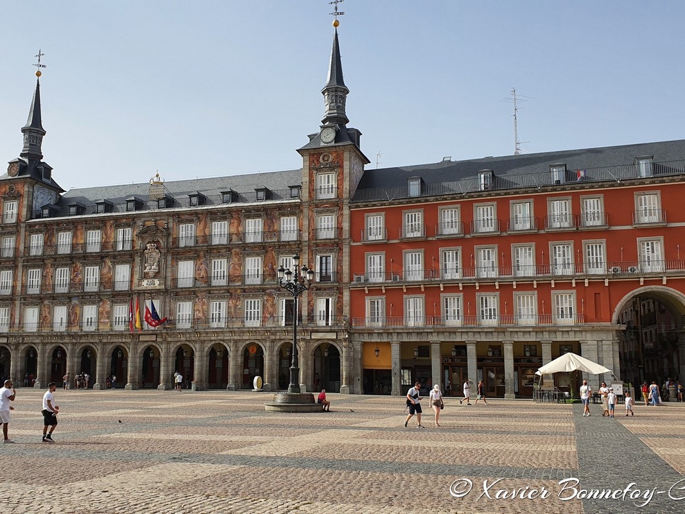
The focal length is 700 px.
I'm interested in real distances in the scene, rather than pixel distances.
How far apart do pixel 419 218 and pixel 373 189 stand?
4595mm

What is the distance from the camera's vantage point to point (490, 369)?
47424mm

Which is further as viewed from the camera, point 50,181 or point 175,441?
point 50,181

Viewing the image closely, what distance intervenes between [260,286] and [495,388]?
17.8 metres

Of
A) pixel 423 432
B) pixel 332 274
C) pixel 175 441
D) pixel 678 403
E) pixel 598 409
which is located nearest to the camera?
pixel 175 441

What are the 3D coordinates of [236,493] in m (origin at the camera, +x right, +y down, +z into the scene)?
(-1.62, 3.62, 10.64)

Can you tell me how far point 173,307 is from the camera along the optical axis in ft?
175

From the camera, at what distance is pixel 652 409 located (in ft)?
113

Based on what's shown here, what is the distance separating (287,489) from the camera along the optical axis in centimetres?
1105

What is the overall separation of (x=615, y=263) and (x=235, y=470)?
3668 cm

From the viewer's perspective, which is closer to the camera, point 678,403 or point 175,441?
point 175,441

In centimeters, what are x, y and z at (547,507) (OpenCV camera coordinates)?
(291, 357, 1016)

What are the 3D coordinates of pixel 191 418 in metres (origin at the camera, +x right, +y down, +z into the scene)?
(-5.46, 5.84, 25.10)

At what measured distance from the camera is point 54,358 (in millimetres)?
57854

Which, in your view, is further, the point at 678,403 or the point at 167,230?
the point at 167,230

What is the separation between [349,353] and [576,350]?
14723 mm

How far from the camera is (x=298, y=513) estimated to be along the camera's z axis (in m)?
9.46

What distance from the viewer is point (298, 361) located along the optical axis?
164ft

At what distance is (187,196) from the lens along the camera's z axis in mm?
57416

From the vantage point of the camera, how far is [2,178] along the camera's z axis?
59.5 m

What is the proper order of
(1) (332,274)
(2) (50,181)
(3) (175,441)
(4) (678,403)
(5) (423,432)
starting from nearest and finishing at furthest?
(3) (175,441)
(5) (423,432)
(4) (678,403)
(1) (332,274)
(2) (50,181)

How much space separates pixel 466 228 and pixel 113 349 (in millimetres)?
29614

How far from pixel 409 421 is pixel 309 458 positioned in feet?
36.1
